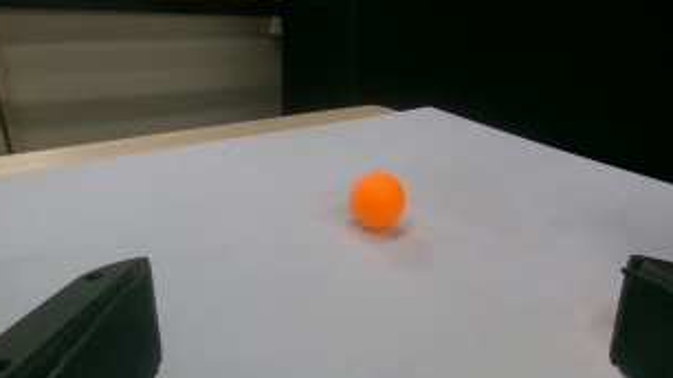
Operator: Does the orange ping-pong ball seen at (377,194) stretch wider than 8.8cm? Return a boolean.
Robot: false
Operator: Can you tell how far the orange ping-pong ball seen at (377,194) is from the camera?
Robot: ~32.7cm
